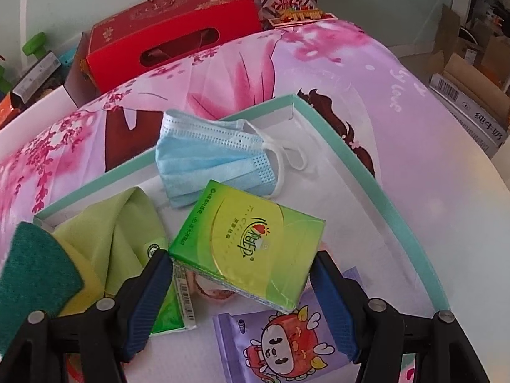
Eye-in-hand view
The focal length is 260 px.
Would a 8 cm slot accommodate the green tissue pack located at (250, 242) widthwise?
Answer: Yep.
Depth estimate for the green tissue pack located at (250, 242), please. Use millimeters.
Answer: 109 mm.
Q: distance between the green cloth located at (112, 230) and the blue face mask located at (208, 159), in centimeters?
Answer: 8.7 cm.
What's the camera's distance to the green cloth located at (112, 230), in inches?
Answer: 6.2 in.
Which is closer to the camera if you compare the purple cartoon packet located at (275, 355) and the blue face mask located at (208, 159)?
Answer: The purple cartoon packet.
